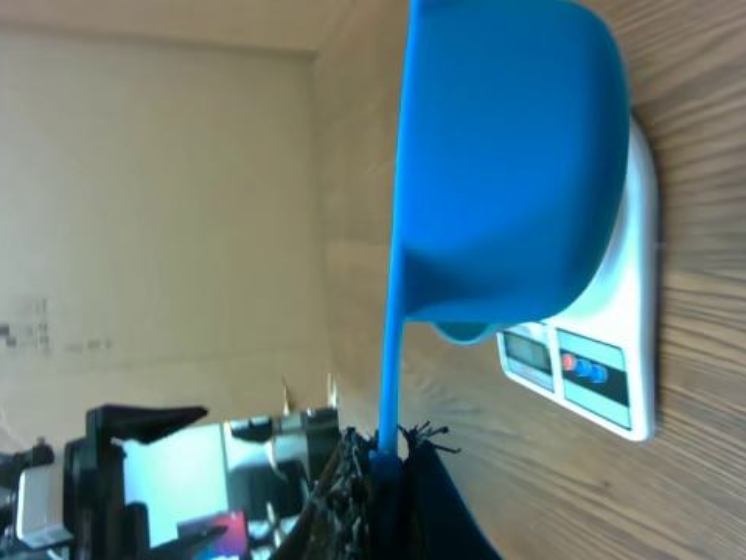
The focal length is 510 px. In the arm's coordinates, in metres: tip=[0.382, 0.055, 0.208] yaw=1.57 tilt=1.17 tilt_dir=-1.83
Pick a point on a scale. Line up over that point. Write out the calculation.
Scale: at (577, 357)
Spot straight below the gripper: right of the image
Gap right in the image ≈ -0.176 m
Gap up in the image ≈ -0.066 m
Image right, in the arm's axes = (cos(yaw), sin(yaw)) = (cos(1.57), sin(1.57)) = (0.001, 1.000)
Image up, in the arm's axes = (-sin(yaw), cos(yaw)) = (-1.000, 0.001)
Move = gap right · image right + gap up · image up = -0.176 · (0.001, 1.000) + (-0.066) · (-1.000, 0.001) = (0.066, -0.176) m
Target = tip + move = (0.382, 0.055) + (0.066, -0.176) = (0.448, -0.121) m
Length of the move = √(0.066² + (-0.176)²) = 0.188 m
Lined up already (within 0.02 m)? 0.188 ≥ 0.02, so no
